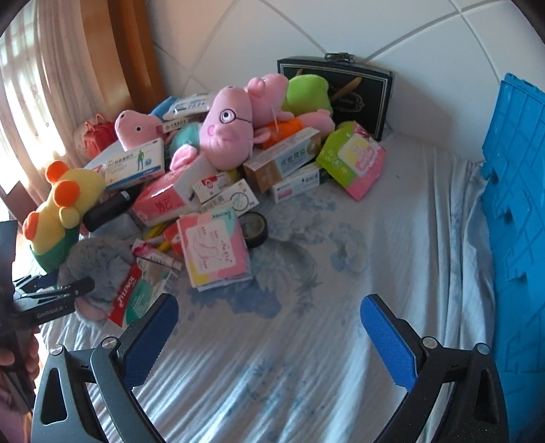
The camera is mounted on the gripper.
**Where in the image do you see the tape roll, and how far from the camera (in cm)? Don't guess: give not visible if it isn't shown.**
<254, 228>, 29.8 cm

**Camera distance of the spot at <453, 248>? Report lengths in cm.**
~24.3 cm

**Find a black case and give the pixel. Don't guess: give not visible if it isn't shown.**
<342, 90>

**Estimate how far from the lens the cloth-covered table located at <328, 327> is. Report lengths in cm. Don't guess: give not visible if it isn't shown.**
~21.4 cm

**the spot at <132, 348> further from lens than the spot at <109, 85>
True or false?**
false

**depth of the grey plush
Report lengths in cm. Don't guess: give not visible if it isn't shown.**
~22.0 cm

